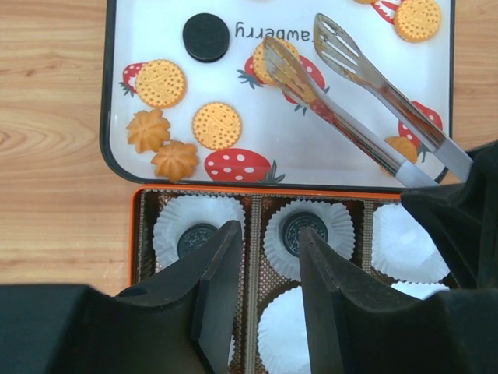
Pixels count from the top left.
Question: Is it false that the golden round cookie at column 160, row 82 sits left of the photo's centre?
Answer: no

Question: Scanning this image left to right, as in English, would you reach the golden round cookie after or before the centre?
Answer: before

